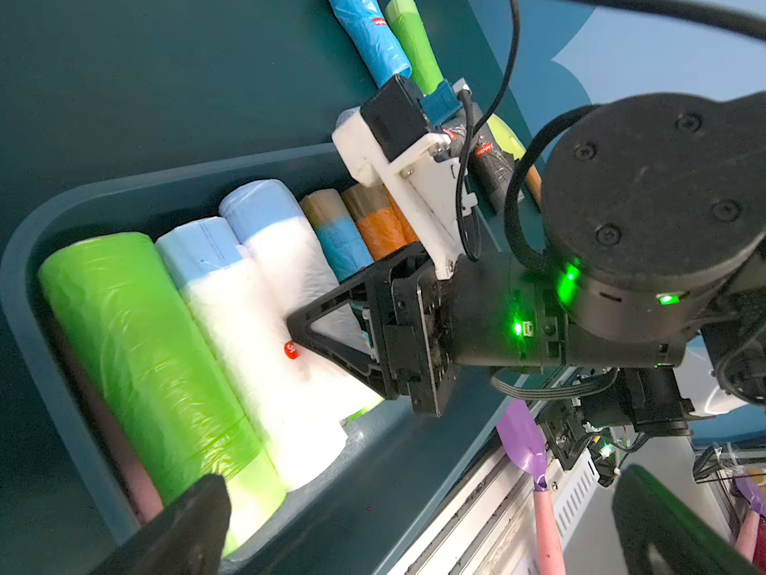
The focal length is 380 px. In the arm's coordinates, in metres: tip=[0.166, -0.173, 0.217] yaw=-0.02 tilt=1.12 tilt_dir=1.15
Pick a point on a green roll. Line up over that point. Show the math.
Green roll: at (142, 350)
Spot straight below the gripper: (253, 482)
Offset right in the picture ≈ -0.059 m
Offset up in the picture ≈ 0.047 m
Picture right, in the arm's axes = (cos(yaw), sin(yaw)) = (cos(-0.02), sin(-0.02)) = (1.000, -0.020)
Picture up, in the arm's axes = (-sin(yaw), cos(yaw)) = (0.020, 1.000)
Move = offset right × picture right + offset up × picture up = -0.059 × (1.000, -0.020) + 0.047 × (0.020, 1.000) = (-0.058, 0.048) m
New position = tip + move = (0.166, -0.173) + (-0.058, 0.048) = (0.108, -0.125) m
Distance to move = √((-0.058)² + 0.048²) = 0.075 m
Lined up before moving (within 0.02 m)? 0.075 ≥ 0.02, so no
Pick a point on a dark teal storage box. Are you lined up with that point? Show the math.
Dark teal storage box: at (347, 523)
Spot straight below the gripper: (253, 482)
Offset right in the picture ≈ 0.087 m
Offset up in the picture ≈ -0.022 m
Picture right, in the arm's axes = (cos(yaw), sin(yaw)) = (cos(-0.02), sin(-0.02)) = (1.000, -0.020)
Picture up, in the arm's axes = (-sin(yaw), cos(yaw)) = (0.020, 1.000)
Move = offset right × picture right + offset up × picture up = 0.087 × (1.000, -0.020) + (-0.022) × (0.020, 1.000) = (0.087, -0.024) m
New position = tip + move = (0.166, -0.173) + (0.087, -0.024) = (0.253, -0.197) m
Distance to move = √(0.087² + (-0.024)²) = 0.090 m
Lined up (within 0.02 m)? 0.090 ≥ 0.02, so no
